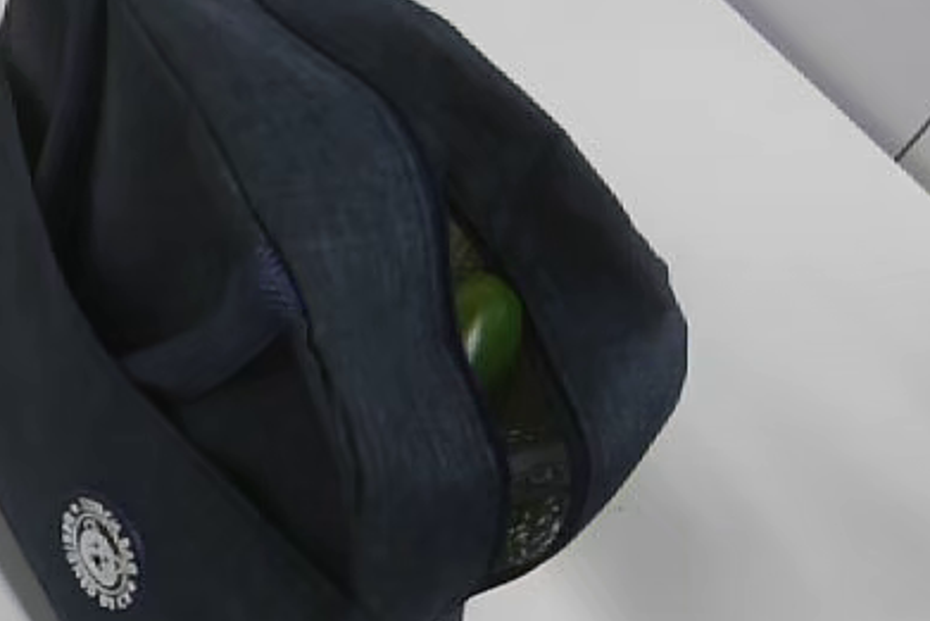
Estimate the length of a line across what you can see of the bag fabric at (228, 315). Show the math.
True span ≈ 21.6 cm
Opposite edges: (21, 546), (470, 47)
Span in pixels = sqrt((470 - 21)^2 + (546 - 47)^2) = 671 px
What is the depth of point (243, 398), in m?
0.286
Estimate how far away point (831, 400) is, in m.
0.636
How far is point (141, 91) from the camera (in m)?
0.297
